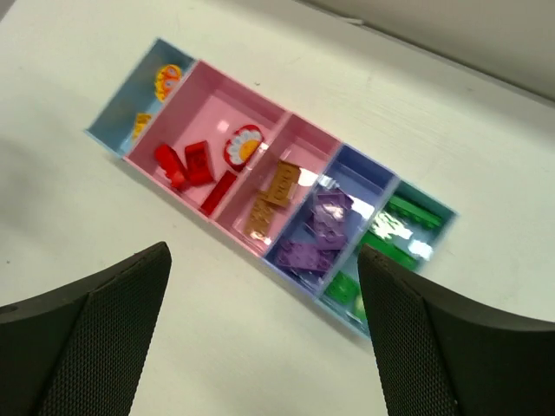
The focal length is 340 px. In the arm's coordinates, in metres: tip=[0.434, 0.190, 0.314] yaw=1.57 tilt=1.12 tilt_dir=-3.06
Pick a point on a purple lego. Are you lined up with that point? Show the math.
Purple lego: at (301, 256)
Where the gripper would land if it went straight down: (310, 276)
Error right in the picture: about -0.008 m
Error up in the picture: about 0.023 m
Picture right, in the arm's axes = (cos(yaw), sin(yaw)) = (cos(1.57), sin(1.57)) = (0.001, 1.000)
Picture up, in the arm's axes = (-sin(yaw), cos(yaw)) = (-1.000, 0.001)
Move = error right * picture right + error up * picture up = -0.008 * (0.001, 1.000) + 0.023 * (-1.000, 0.001) = (-0.023, -0.008) m
New position = tip + move = (0.434, 0.190) + (-0.023, -0.008) = (0.411, 0.182) m
Distance to move = sqrt((-0.023)^2 + (-0.008)^2) = 0.024 m
Lined up (within 0.02 m)? 0.024 >= 0.02, so no
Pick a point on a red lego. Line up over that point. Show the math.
Red lego: at (197, 153)
Where the gripper would land if it went straight down: (310, 276)
Error right in the picture: about -0.156 m
Error up in the picture: about 0.170 m
Picture right, in the arm's axes = (cos(yaw), sin(yaw)) = (cos(1.57), sin(1.57)) = (0.001, 1.000)
Picture up, in the arm's axes = (-sin(yaw), cos(yaw)) = (-1.000, 0.001)
Move = error right * picture right + error up * picture up = -0.156 * (0.001, 1.000) + 0.170 * (-1.000, 0.001) = (-0.170, -0.156) m
New position = tip + move = (0.434, 0.190) + (-0.170, -0.156) = (0.264, 0.034) m
Distance to move = sqrt((-0.170)^2 + (-0.156)^2) = 0.231 m
Lined up to begin with (within 0.02 m)? 0.231 >= 0.02, so no
